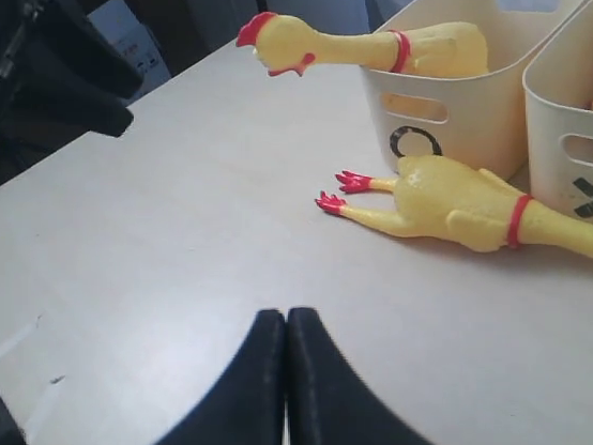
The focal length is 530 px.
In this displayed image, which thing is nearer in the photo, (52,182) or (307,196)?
(307,196)

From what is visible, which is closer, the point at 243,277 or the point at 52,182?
the point at 243,277

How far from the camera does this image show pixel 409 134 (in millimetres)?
548

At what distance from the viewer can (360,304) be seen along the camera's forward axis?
494mm

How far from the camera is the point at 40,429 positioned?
491 mm

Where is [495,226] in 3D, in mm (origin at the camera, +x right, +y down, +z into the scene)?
(171, 3, 461)

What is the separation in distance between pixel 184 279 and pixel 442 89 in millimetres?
334

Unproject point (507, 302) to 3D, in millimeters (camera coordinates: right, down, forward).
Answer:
(178, 67, 453)

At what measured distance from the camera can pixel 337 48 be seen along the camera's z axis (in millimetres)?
515

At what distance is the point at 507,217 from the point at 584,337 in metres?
0.11

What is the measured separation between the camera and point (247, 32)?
0.49 meters

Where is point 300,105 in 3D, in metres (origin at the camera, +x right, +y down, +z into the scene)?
(0.006, -0.180, 0.805)

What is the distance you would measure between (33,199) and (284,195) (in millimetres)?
432

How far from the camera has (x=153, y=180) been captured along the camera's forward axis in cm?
76.3

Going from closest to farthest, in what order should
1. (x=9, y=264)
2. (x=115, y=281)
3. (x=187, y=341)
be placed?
(x=187, y=341)
(x=115, y=281)
(x=9, y=264)

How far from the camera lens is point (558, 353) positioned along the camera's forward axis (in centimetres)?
40.9

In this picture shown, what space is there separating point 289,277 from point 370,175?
0.17m

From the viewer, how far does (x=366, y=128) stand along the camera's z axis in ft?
2.31

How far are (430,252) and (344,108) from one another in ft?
1.04

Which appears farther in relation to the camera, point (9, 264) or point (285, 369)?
point (9, 264)

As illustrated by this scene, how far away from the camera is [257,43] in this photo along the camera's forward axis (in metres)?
0.48

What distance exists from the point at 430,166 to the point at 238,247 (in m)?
0.23

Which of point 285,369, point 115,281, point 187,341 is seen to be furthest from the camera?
point 115,281
